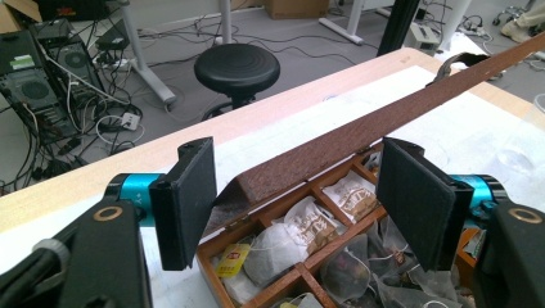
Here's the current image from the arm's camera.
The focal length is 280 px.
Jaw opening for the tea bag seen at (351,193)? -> Approximately 1.8 in
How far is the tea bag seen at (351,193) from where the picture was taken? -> Approximately 11.4 in
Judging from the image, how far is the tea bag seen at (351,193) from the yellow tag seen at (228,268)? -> Approximately 5.6 in
